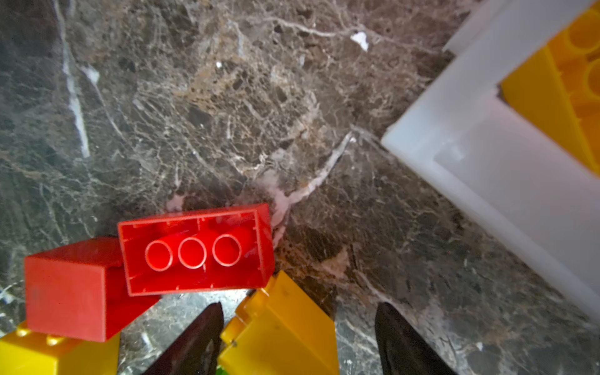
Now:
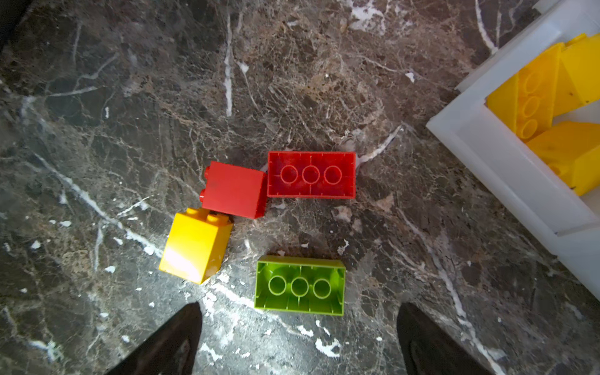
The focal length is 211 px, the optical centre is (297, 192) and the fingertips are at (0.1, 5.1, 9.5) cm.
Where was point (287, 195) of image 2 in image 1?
[159, 292]
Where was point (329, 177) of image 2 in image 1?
[222, 255]
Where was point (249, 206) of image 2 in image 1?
[93, 324]
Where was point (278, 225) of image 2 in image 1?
[183, 310]
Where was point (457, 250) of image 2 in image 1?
[458, 327]
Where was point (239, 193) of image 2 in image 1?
[74, 305]
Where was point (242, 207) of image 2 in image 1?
[82, 327]
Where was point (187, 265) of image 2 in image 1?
out of view
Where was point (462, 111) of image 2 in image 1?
[449, 112]
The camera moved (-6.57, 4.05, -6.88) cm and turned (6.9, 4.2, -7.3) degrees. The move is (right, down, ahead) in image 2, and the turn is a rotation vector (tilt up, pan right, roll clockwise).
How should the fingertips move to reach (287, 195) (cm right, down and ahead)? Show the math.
Same point in image 1: (159, 292)
Lens distortion: small
With the camera's turn undone = (159, 292) rotated by (-6.9, -4.2, 7.3) degrees = (110, 310)
Disparity in x = 110 - 287 = -177 px
Pixels from centre = 110 - 297 = -187 px
Depth = (focal length * move right - pixels from centre * move ahead) / disparity = (211 * (-6.57) - (-187) * (-6.88)) / (-177) = (-1386.27 - 1286.56) / (-177) = -2672.83 / (-177) = 15.1 cm
Right of the camera = (x - centre x) * depth / focal length = (287 - 297) * 15.1 / 211 = -0.7 cm
Down from the camera = (y - centre y) * depth / focal length = (195 - 192) * 15.1 / 211 = 0.2 cm
Offset = (right, down, depth) - fingertips = (-0.7, 0.2, 15.1) - (0.1, 5.1, 9.5) = (-0.8, -4.9, 5.6) cm
Would closing now pinch that exact spot? no
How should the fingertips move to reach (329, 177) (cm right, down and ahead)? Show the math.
Same point in image 1: (222, 255)
Lens distortion: small
With the camera's turn undone = (222, 255) rotated by (-6.9, -4.2, 7.3) degrees = (191, 274)
Disparity in x = 191 - 329 = -138 px
Pixels from centre = 191 - 297 = -106 px
Depth = (focal length * move right - pixels from centre * move ahead) / disparity = (211 * (-6.57) - (-106) * (-6.88)) / (-138) = (-1386.27 - 729.28) / (-138) = -2115.55 / (-138) = 15.3 cm
Right of the camera = (x - centre x) * depth / focal length = (329 - 297) * 15.3 / 211 = 2.3 cm
Down from the camera = (y - centre y) * depth / focal length = (177 - 192) * 15.3 / 211 = -1.1 cm
Offset = (right, down, depth) - fingertips = (2.3, -1.1, 15.3) - (0.1, 5.1, 9.5) = (2.2, -6.2, 5.8) cm
Would closing now pinch that exact spot? no
